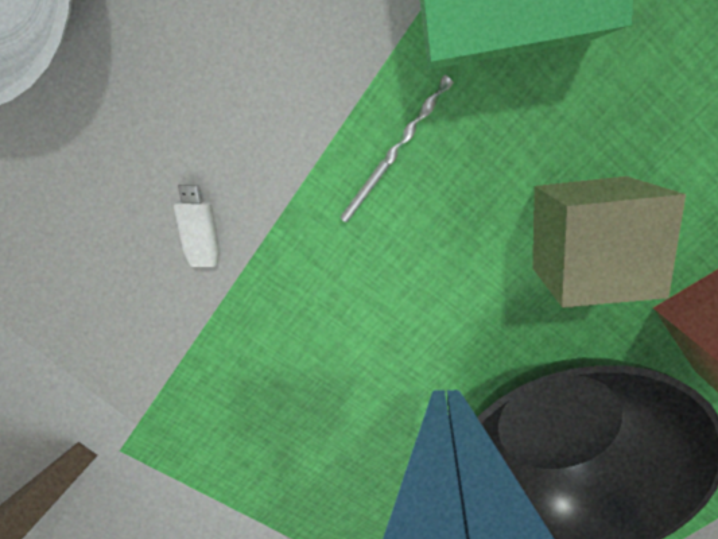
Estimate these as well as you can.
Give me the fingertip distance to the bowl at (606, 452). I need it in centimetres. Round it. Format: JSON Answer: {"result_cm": 11}
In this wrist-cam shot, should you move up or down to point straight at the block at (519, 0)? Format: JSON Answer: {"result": "up"}
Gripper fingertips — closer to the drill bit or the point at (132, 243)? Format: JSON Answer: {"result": "drill bit"}
